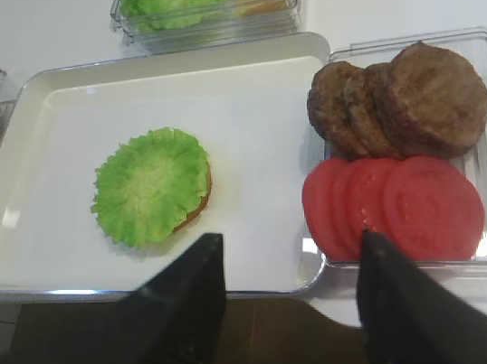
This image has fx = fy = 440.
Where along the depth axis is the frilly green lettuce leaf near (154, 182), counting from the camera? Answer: Around 16.2 inches.
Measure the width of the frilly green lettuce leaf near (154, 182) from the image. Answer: Around 4.6 inches.
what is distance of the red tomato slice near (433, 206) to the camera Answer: Around 12.8 inches.
